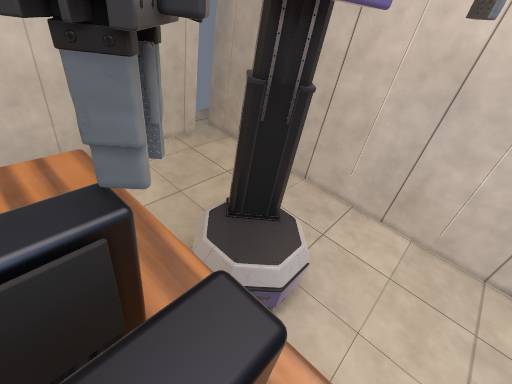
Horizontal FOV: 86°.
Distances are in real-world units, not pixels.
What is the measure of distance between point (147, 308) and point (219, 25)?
2240 mm

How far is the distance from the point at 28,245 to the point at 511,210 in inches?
70.23

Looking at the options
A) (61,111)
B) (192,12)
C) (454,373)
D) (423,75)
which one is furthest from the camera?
(61,111)

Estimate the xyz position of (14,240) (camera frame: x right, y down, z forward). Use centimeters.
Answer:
(-11.5, 2.3, 13.0)

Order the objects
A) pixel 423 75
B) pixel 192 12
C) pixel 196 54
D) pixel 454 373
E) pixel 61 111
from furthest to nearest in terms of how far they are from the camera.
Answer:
pixel 196 54 → pixel 61 111 → pixel 423 75 → pixel 454 373 → pixel 192 12

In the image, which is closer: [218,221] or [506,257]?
[218,221]

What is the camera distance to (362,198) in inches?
70.86

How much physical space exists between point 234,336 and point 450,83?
1.62 meters

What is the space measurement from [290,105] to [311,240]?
0.85m

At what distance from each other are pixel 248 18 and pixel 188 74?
1.883ft

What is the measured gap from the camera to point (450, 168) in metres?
1.42

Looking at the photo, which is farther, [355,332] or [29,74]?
[29,74]

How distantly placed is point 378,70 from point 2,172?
1610mm

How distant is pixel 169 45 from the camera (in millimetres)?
1819

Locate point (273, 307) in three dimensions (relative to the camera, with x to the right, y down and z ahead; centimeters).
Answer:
(7.0, 46.4, 109.9)

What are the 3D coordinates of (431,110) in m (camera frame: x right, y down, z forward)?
(0.886, -0.411, 1.381)

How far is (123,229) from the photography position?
162 millimetres

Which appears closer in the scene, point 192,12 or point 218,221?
point 192,12

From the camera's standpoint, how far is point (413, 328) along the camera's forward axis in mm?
1195

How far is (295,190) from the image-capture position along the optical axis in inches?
74.91

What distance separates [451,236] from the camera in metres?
1.53

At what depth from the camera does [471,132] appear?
1.31 m

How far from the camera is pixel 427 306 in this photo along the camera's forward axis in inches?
51.24
